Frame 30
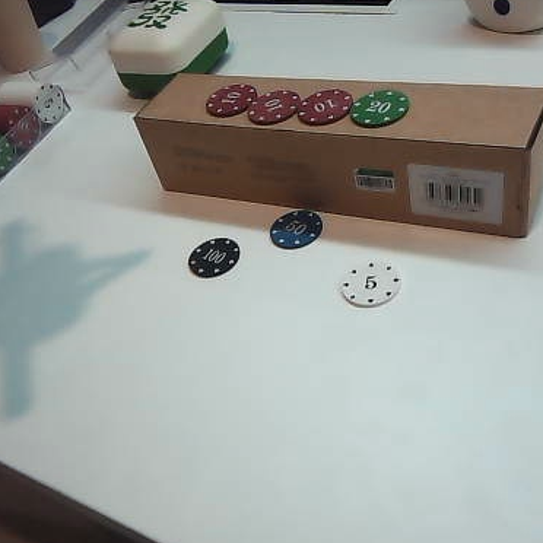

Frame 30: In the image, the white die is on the right.
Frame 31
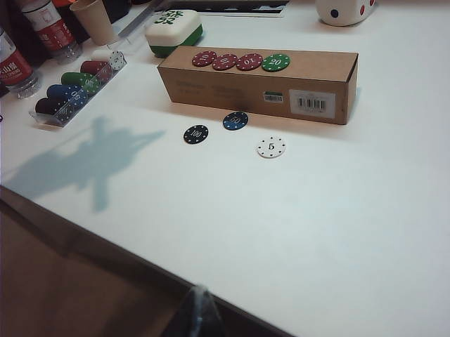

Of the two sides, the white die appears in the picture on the right.
